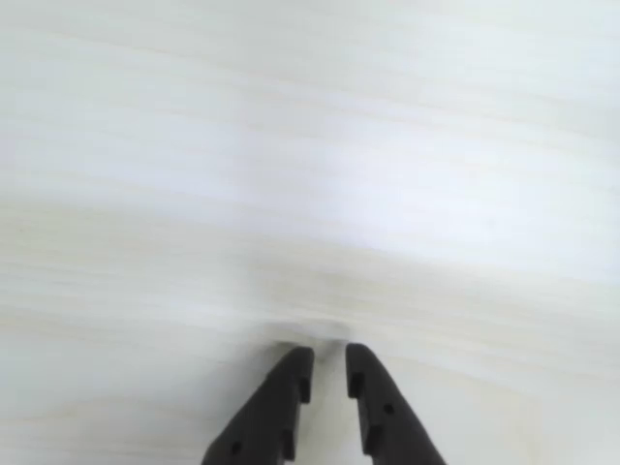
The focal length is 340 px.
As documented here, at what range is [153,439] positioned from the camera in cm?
12.4

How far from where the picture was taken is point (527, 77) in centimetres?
12.4

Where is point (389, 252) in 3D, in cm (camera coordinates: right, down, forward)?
(4.0, -0.1, 12.4)

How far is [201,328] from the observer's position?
0.123 meters

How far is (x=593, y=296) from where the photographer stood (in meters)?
0.126

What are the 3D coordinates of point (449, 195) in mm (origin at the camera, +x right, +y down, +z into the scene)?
(61, -22, 124)

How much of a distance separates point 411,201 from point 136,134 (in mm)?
103

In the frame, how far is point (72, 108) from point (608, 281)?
0.685 ft

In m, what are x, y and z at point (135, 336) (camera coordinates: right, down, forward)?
(-0.054, 0.030, 0.122)

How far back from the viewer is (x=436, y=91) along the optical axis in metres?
0.123

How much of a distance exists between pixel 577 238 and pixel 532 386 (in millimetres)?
58

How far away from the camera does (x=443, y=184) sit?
0.124m

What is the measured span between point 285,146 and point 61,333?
0.105 metres

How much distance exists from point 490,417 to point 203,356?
0.359ft

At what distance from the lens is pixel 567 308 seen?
4.97 inches

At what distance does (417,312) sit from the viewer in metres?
0.125

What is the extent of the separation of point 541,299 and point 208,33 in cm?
15.6

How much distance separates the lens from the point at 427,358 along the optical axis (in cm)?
12.5
